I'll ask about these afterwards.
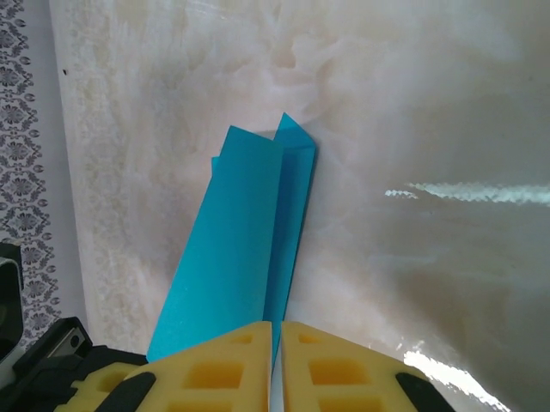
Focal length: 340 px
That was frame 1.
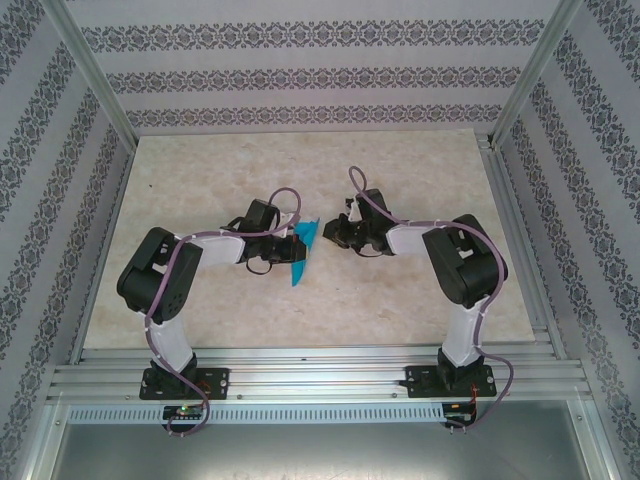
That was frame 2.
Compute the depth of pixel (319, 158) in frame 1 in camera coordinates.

11.9 centimeters

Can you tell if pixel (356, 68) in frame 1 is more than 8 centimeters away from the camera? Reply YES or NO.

YES

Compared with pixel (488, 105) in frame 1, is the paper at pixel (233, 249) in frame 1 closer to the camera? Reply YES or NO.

NO

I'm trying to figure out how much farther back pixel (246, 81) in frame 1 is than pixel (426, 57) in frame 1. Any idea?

6.1 centimeters

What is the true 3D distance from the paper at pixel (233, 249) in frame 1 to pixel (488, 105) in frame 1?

8.2 centimeters

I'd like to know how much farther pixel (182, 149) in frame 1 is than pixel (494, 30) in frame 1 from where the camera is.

12.9 centimeters

